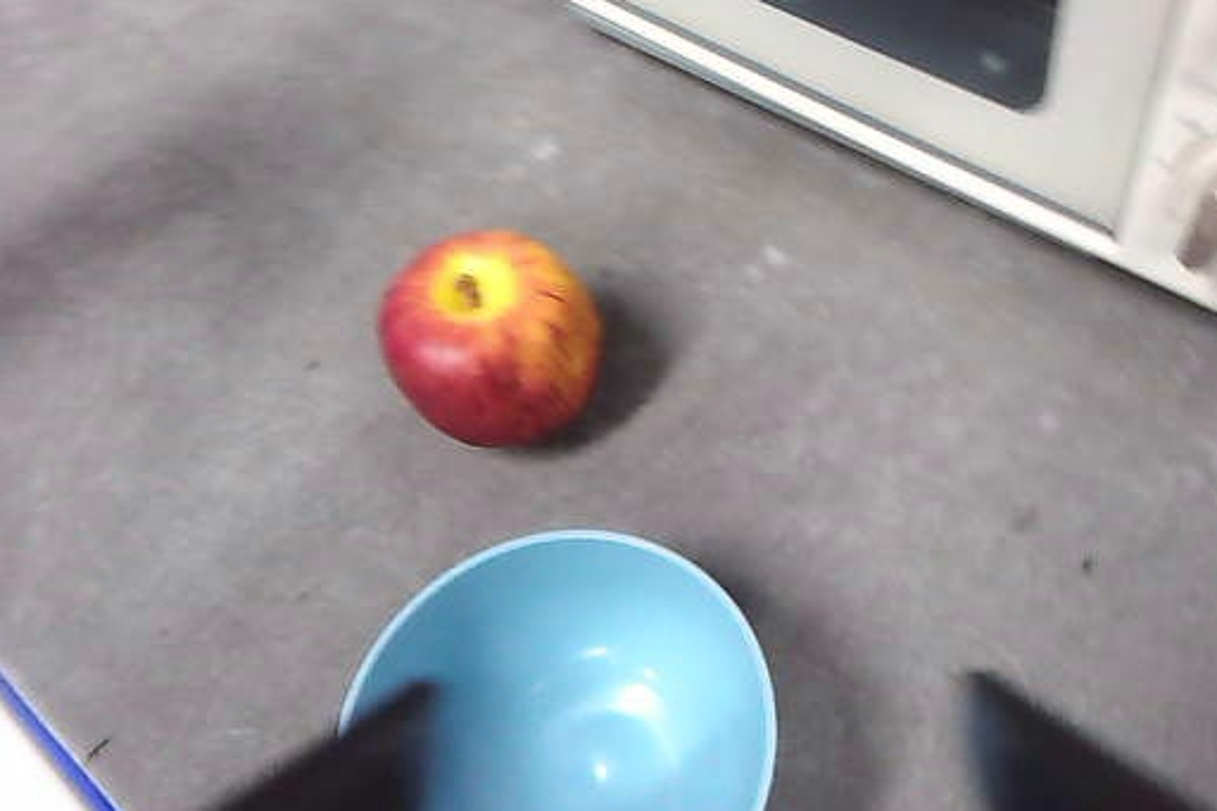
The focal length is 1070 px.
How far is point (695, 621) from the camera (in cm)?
31.3
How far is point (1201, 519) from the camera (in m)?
0.34
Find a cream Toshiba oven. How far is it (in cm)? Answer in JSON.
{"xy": [1039, 51], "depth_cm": 33.2}
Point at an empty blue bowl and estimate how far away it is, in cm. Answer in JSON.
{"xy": [566, 752], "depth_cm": 33.3}
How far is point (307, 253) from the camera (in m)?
0.46
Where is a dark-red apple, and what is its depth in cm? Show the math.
Location: (488, 338)
Edges: (413, 259), (574, 420)
Span in pixels = √((574 − 413)² + (420 − 259)²) = 228 px
Real span ≈ 7.8 cm
Distance = focal length × real span ÷ span in pixels = 1070 × 7.8 ÷ 228 = 36.6 cm
